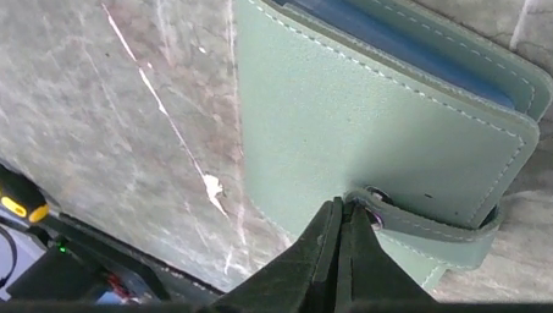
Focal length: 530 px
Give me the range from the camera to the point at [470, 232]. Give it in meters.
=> 0.133 meters
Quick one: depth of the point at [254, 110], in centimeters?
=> 15.8 centimeters
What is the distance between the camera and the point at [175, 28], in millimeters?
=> 177 millimeters
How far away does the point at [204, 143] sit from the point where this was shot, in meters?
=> 0.224 meters
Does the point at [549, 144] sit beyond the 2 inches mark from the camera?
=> yes
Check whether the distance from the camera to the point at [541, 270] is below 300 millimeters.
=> yes
